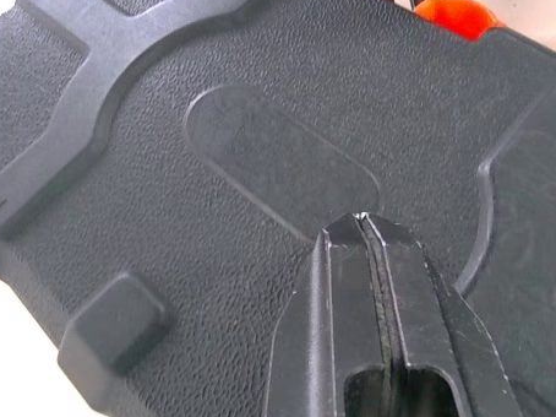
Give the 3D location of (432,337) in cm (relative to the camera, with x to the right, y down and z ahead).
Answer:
(2.0, 1.7, 6.0)

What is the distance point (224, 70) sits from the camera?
0.141 meters

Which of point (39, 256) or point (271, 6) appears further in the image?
point (271, 6)

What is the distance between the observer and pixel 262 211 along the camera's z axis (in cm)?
11.8

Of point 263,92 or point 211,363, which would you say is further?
point 263,92

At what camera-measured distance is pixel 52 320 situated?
0.122m

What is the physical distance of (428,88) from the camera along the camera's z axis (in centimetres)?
12.4

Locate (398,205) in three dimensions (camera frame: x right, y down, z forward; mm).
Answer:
(28, -1, 111)

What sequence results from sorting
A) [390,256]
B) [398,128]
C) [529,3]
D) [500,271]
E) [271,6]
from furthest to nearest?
[529,3] → [271,6] → [398,128] → [500,271] → [390,256]

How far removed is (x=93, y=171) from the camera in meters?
0.134

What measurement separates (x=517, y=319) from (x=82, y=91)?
132 millimetres

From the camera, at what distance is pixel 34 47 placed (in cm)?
16.8

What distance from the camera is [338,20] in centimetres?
14.1

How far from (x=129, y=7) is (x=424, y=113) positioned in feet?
0.344

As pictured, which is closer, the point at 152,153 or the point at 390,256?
the point at 390,256

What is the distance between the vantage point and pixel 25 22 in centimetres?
17.6

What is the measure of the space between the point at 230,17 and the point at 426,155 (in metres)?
0.076

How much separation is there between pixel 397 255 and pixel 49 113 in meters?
0.119

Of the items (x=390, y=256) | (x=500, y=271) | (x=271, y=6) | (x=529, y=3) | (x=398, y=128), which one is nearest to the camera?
(x=390, y=256)

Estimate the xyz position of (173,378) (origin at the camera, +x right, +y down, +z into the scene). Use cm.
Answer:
(-2.2, 3.6, 10.4)

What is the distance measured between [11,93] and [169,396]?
111 mm

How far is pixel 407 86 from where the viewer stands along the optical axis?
0.412 feet
